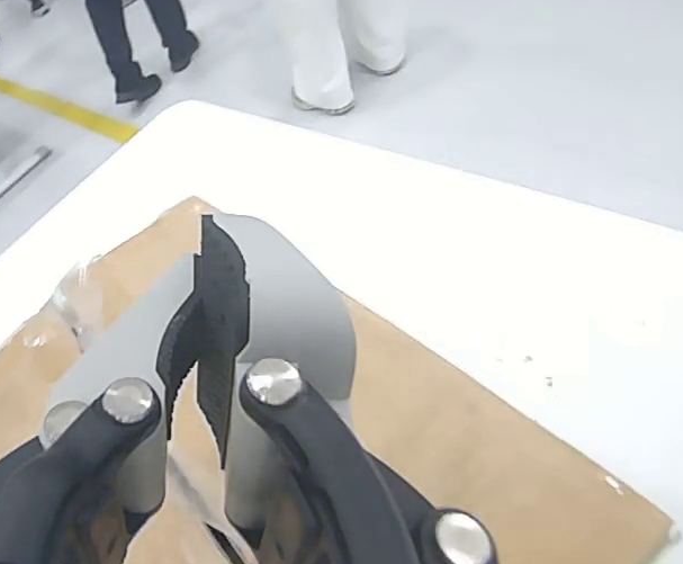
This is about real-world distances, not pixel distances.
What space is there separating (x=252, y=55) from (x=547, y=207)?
1905 millimetres

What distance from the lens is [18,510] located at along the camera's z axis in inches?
2.41

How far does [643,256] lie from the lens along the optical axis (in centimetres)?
44.7

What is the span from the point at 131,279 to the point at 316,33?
54.64 inches

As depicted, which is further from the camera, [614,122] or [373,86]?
[373,86]

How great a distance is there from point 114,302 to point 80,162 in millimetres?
1904

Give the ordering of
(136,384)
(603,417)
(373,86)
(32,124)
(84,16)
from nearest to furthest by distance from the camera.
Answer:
(136,384)
(603,417)
(373,86)
(32,124)
(84,16)

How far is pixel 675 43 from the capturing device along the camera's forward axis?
1.612 metres

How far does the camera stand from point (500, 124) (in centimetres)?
156.5

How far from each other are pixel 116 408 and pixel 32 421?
0.820 ft

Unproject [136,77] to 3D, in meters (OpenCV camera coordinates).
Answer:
(-0.826, -0.824, 2.015)

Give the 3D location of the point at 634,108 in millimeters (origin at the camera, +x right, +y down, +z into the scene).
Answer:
(718, -432, 1495)

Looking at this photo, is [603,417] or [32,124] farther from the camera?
[32,124]

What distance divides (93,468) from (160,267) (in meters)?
0.275

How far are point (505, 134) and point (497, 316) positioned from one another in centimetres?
121.1

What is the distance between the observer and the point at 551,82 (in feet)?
5.330

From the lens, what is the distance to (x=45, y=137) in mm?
2135

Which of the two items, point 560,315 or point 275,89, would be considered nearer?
point 560,315

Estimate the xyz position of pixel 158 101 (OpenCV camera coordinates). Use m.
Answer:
(-0.750, -0.729, 2.061)

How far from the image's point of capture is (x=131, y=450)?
7.6 cm

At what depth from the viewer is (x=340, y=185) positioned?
583mm

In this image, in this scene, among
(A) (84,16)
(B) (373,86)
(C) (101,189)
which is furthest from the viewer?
(A) (84,16)

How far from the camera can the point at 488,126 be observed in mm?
1572
